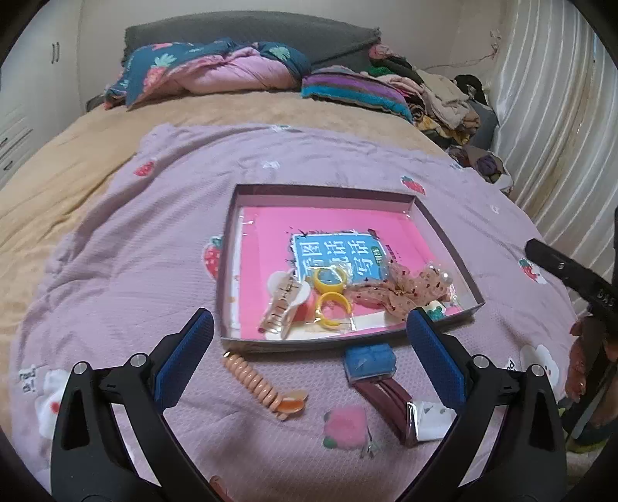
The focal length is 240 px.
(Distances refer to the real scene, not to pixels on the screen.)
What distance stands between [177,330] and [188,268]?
79 millimetres

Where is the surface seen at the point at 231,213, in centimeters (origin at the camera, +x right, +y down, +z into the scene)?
(-9.9, -4.2, 29.4)

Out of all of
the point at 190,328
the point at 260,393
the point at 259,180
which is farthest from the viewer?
the point at 259,180

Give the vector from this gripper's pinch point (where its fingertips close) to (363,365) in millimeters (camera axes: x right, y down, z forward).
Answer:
(48, 67, 51)

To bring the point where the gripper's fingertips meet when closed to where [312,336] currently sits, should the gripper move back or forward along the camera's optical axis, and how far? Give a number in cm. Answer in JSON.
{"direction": "forward", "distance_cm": 8.8}

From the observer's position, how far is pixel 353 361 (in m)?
0.186

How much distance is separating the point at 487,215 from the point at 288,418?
1.949 feet

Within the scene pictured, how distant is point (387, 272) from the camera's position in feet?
0.890

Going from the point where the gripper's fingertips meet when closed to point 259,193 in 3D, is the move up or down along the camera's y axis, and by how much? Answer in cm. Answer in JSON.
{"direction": "up", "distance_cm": 11.2}

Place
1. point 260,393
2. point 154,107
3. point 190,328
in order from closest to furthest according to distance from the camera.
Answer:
point 190,328 → point 260,393 → point 154,107

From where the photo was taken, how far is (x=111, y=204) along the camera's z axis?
26.7 centimetres

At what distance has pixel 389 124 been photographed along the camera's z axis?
0.896 m

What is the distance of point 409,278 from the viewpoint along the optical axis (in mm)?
257

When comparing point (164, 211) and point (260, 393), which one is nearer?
point (260, 393)

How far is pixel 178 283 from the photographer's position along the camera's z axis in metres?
0.232

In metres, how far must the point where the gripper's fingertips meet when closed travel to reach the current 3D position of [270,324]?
0.088

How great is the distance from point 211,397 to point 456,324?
0.286 meters

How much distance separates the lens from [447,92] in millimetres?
1320

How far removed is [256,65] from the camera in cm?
92.4

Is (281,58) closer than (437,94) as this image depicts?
Yes

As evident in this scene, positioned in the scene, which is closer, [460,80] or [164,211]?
[164,211]

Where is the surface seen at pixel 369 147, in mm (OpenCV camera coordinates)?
(168, -271, 596)

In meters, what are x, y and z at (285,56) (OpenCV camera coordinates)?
(-0.118, -0.971, 0.931)

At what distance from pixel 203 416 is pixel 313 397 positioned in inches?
3.87

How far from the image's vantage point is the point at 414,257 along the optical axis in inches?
12.73

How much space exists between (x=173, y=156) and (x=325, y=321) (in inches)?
16.57

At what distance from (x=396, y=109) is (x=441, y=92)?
0.761 meters
